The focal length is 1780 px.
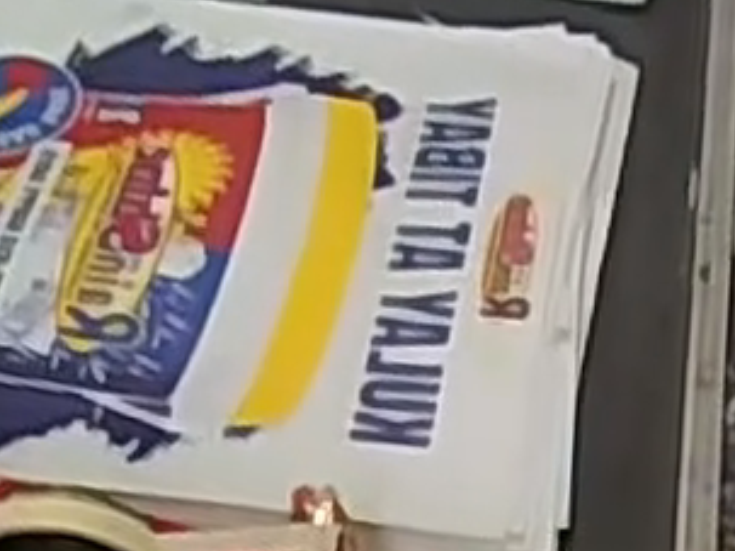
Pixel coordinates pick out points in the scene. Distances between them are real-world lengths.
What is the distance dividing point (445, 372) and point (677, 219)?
0.148 m

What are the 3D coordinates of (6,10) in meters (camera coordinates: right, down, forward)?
(-0.199, -0.145, 0.982)

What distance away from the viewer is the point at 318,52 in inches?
37.04

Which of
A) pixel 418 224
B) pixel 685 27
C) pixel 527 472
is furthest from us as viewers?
pixel 685 27

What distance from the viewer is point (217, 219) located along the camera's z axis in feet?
2.834

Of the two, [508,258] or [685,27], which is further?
[685,27]

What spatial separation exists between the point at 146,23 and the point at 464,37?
17.5 centimetres

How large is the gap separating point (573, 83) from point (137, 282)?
9.63 inches

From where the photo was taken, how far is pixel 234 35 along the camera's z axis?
0.956 m

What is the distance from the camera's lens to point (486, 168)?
0.859 metres

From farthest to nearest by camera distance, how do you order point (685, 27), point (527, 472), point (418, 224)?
point (685, 27) → point (418, 224) → point (527, 472)

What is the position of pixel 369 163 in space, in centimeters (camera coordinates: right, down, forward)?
(0.1, -5.5, 87.8)

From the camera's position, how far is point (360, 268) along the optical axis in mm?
820

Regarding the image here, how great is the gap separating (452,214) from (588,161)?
0.071 m

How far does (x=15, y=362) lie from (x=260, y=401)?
0.124 m

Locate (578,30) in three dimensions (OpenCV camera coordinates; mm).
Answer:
(109, -126, 931)

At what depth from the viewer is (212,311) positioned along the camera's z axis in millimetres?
812

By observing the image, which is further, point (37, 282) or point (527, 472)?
point (37, 282)

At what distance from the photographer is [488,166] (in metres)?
0.858

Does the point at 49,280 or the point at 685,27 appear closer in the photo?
the point at 49,280

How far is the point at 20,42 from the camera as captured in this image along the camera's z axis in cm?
95.8

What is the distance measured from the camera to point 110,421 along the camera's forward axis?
776 millimetres

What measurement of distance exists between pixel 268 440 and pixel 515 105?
23.4 cm
